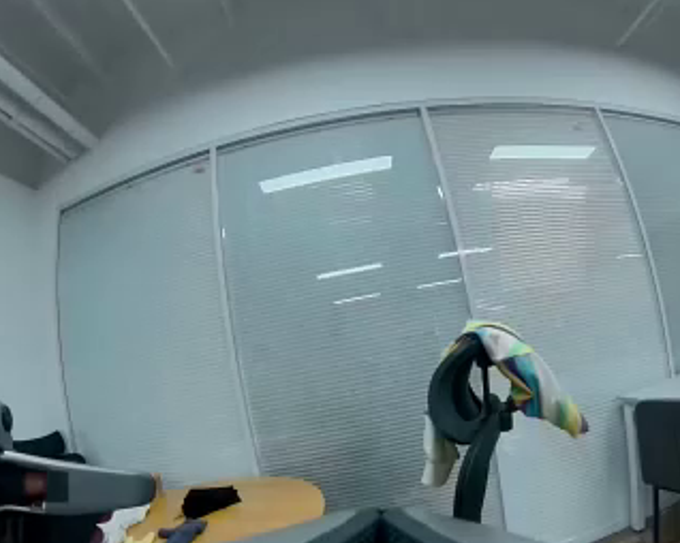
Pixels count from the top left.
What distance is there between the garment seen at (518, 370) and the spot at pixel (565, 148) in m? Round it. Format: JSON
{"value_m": 1.6}
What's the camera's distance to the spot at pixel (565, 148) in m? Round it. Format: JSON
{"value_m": 1.5}
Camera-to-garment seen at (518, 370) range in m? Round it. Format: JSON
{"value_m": 0.5}
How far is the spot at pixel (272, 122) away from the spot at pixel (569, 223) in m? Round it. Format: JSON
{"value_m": 1.5}
